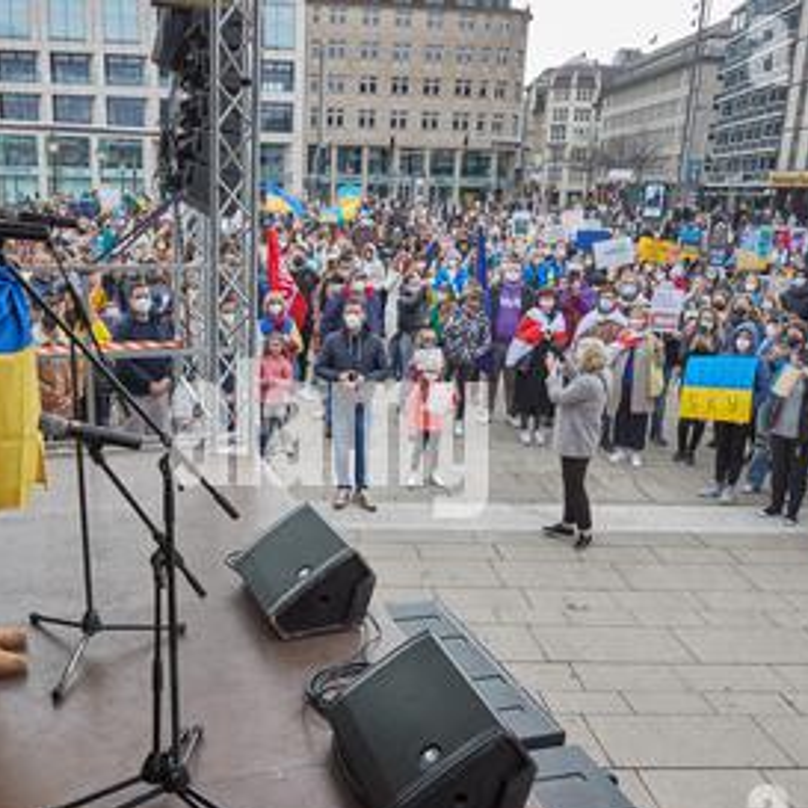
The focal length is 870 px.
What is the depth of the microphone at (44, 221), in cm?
283.8
